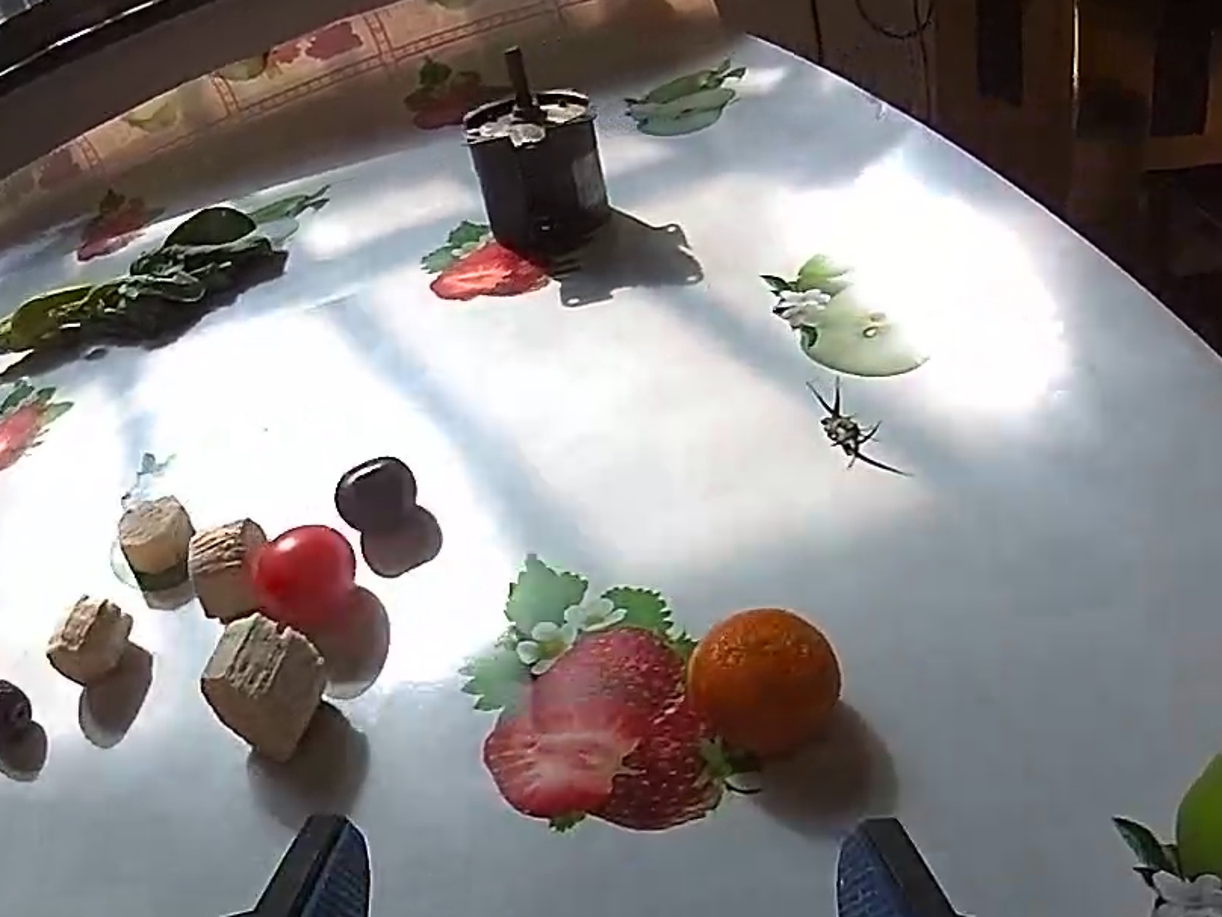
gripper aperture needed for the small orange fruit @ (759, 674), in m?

0.032 metres

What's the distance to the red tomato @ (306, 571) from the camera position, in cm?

24.8 centimetres

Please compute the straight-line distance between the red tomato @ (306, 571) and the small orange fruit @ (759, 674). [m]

0.129 metres

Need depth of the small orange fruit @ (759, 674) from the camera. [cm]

19.4 centimetres

